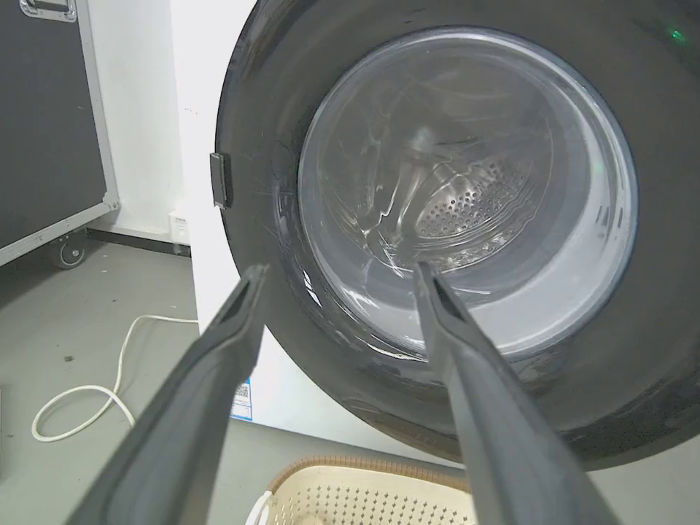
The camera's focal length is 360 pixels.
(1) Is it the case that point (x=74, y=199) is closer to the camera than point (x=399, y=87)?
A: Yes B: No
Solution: B
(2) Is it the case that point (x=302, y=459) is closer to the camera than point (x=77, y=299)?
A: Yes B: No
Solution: A
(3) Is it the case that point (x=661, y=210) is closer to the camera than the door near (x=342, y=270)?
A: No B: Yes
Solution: B
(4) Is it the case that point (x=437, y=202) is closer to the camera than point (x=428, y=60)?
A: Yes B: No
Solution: B
